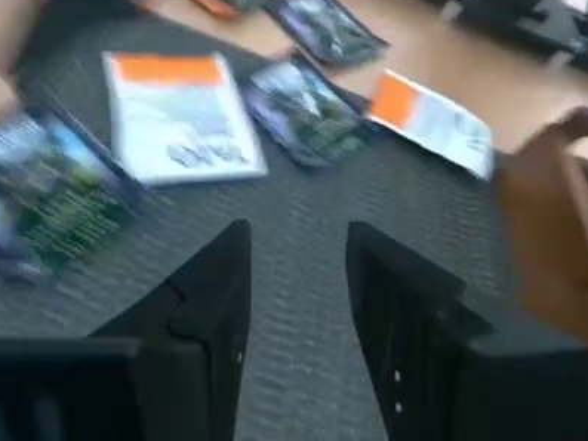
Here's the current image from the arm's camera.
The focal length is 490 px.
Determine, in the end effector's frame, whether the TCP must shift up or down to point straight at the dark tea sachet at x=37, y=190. Down.
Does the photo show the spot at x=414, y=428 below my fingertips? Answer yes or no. Yes.
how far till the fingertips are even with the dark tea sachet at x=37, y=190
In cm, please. 8.9 centimeters.
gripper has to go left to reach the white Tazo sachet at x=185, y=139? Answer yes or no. Yes.
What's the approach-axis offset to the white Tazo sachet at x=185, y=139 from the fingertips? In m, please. 0.138 meters.
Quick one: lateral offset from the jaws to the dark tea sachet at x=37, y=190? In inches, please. Left 3.9 inches.
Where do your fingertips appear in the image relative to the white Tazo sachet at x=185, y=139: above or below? Below.
